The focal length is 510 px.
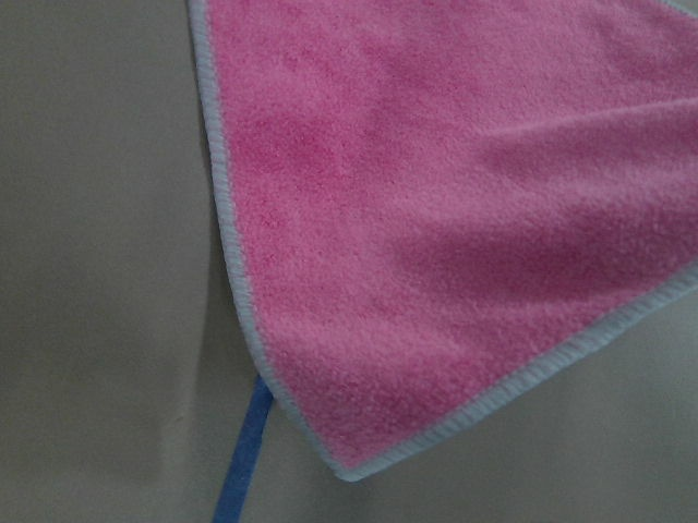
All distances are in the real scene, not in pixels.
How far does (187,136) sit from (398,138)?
9.4cm

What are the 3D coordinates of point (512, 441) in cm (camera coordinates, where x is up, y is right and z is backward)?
(-9.3, 8.5, -26.5)

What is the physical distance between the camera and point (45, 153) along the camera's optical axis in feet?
0.546

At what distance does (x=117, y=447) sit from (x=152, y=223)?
3.05 inches

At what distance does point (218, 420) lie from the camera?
0.618 feet

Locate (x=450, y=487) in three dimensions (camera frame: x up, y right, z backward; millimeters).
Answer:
(-108, 49, -243)

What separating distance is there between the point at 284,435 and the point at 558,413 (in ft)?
0.548

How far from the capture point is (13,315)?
159 mm

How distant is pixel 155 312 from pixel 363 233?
8.7 centimetres

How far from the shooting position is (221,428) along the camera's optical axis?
0.189 m

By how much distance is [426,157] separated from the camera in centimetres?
23.4

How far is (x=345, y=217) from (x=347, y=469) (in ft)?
0.321

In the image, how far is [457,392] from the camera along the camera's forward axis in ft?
0.578

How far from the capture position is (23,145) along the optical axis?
0.536ft

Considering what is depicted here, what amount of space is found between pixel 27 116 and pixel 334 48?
12.2 centimetres

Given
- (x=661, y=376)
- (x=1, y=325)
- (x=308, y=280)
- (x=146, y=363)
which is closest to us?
(x=1, y=325)

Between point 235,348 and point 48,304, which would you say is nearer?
point 48,304

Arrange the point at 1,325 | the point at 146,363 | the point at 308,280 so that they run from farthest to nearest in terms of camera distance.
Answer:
the point at 308,280 → the point at 146,363 → the point at 1,325

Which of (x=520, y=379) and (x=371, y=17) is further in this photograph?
(x=371, y=17)

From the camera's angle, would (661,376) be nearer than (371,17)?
No

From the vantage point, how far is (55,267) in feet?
0.544

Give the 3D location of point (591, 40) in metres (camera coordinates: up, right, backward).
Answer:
(0.120, 0.130, -0.271)

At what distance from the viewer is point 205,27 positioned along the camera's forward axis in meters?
0.193
